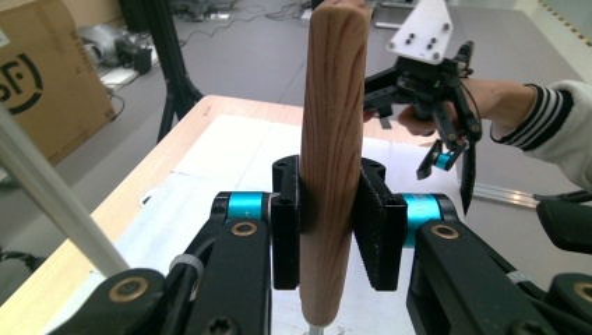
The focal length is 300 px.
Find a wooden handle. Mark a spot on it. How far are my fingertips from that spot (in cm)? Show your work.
Where the fingertips would meet: pixel (322, 187), depth ~ 11.4 cm
Wooden handle: pixel (339, 20), depth ~ 7.0 cm
Forward = object depth - fingertip depth = 7.0 - 11.4 = -4.4 cm
Right of the fingertips ~ 0.1 cm
Down from the fingertips ~ -4.2 cm
Total distance = sqrt(forward**2 + right**2 + down**2) = sqrt((-4.4)**2 + 0.1**2 + (-4.2)**2) = 6.1 cm
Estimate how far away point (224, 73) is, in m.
2.17
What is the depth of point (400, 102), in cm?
34.8
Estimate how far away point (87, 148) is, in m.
1.55
